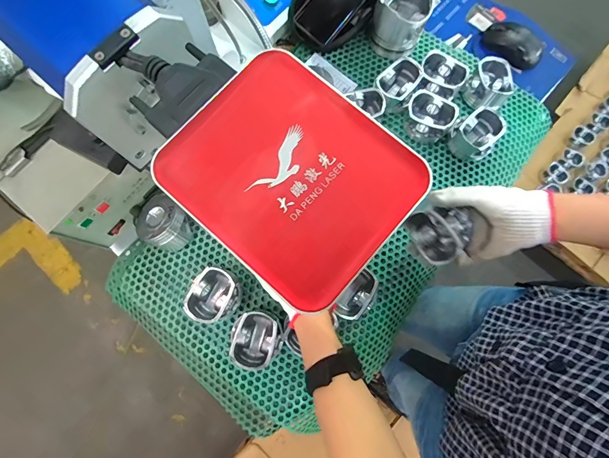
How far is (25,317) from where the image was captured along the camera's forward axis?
1.195m

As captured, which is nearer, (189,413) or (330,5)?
(330,5)

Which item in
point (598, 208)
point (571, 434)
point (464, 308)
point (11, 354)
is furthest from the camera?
point (11, 354)

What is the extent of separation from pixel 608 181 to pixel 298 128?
1422 millimetres

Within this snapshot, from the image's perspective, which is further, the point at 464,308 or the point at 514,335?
the point at 464,308

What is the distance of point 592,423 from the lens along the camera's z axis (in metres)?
0.191

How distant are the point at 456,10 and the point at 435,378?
657 mm

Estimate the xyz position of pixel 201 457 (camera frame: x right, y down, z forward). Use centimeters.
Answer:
(-35.5, 78.9, 117.4)

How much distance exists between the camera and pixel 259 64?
0.609ft

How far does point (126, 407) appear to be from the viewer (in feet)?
3.858

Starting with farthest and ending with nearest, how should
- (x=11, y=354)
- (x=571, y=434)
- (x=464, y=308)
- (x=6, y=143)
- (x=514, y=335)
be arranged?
(x=11, y=354)
(x=464, y=308)
(x=6, y=143)
(x=514, y=335)
(x=571, y=434)

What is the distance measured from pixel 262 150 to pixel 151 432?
133.9 centimetres

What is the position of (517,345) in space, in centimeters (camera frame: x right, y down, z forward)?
(17.2, 9.3, 27.4)

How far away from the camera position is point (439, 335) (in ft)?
2.130

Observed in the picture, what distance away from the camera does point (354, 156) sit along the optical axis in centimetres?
17.6

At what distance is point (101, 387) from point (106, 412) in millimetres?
82

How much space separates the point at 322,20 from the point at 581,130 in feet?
3.382

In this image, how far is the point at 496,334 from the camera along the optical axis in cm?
31.3

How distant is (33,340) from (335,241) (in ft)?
4.714

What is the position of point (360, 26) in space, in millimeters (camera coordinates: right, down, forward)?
(95, -346, 581)

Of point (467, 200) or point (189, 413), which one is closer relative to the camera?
point (467, 200)

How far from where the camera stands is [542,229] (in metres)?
0.375

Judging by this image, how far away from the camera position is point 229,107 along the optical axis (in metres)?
0.184
